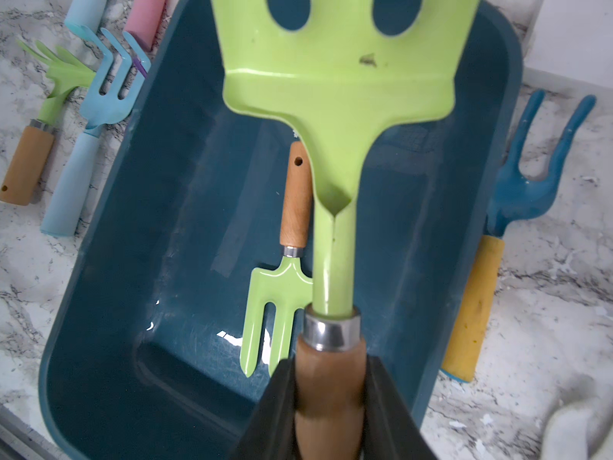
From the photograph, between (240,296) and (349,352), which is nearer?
(349,352)

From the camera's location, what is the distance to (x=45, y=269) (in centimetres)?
29.3

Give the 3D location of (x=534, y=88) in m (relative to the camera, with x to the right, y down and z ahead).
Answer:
(0.191, -0.110, 0.202)

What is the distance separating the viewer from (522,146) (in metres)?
0.195

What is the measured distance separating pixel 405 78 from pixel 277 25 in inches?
1.58

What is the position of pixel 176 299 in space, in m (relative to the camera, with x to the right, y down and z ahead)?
(-0.121, 0.061, 0.250)

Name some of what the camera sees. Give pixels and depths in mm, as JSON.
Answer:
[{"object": "yellow handle", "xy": [476, 311], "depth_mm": 177}, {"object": "storage box", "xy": [112, 318], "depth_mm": 229}]

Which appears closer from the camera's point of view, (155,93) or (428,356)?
(428,356)

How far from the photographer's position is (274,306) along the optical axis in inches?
9.00

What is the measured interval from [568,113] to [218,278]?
1.064ft

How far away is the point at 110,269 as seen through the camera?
0.212 metres

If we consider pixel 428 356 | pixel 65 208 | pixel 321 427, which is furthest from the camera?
pixel 65 208

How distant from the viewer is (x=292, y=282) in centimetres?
22.1

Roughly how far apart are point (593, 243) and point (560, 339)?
7.3cm

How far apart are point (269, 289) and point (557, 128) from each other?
269mm

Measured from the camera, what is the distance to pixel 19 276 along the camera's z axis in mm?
300

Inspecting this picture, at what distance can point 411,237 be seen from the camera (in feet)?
0.685

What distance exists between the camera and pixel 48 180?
30.7 cm
